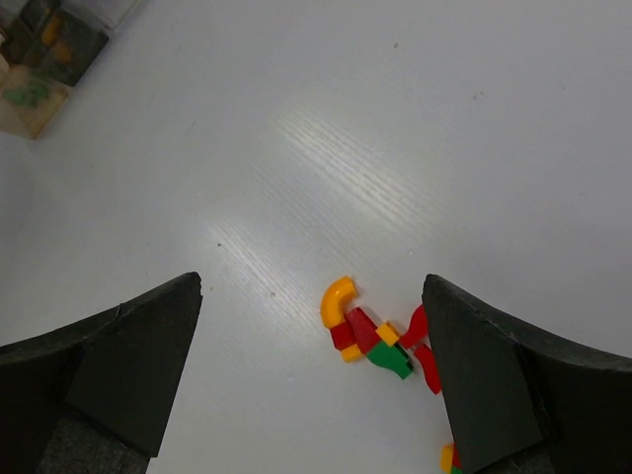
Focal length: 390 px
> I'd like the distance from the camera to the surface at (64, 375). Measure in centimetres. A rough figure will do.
Approx. 7 cm.
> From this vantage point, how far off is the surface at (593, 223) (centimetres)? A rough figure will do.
Approx. 27 cm.
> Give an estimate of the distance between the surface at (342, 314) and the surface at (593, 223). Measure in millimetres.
Approx. 192 mm.
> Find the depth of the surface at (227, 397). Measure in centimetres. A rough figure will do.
Approx. 35 cm.
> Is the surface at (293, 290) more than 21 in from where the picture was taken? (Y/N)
N.
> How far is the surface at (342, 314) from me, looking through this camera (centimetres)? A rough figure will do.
Approx. 31 cm.
